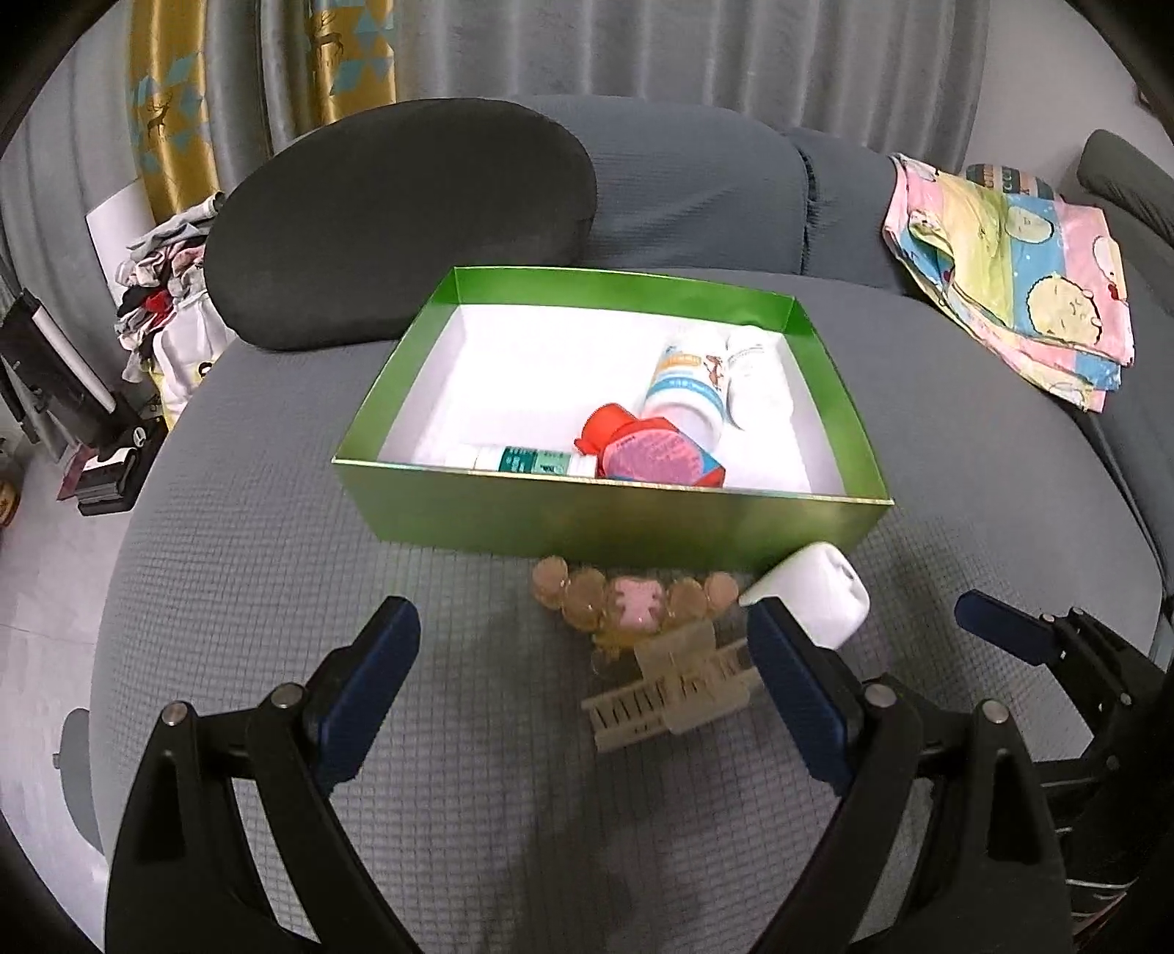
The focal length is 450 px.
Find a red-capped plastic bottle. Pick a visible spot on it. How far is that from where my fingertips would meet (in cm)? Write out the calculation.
Where the fingertips would meet: pixel (588, 597), depth ~ 13.1 cm
Red-capped plastic bottle: pixel (633, 448), depth ~ 24.5 cm
Forward = object depth - fingertip depth = 24.5 - 13.1 = 11.4 cm
Right of the fingertips ~ 2.4 cm
Down from the fingertips ~ -5.2 cm
Distance = sqrt(forward**2 + right**2 + down**2) = sqrt(11.4**2 + 2.4**2 + (-5.2)**2) = 12.8 cm
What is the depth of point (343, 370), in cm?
34.1
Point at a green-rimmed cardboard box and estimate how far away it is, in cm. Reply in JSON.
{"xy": [536, 359], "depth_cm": 35.0}
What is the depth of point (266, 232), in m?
0.296
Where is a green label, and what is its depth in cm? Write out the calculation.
Pixel: (519, 459)
Edges: (501, 459), (568, 463)
Apparent size = sqrt((568 - 501)**2 + (463 - 459)**2) = 67 px
Real size ~ 3.5 cm
Distance = focal length * real size / apparent size = 450 * 3.5 / 67 = 23.5 cm
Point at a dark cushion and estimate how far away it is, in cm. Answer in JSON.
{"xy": [340, 236], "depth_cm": 31.4}
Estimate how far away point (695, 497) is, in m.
0.188
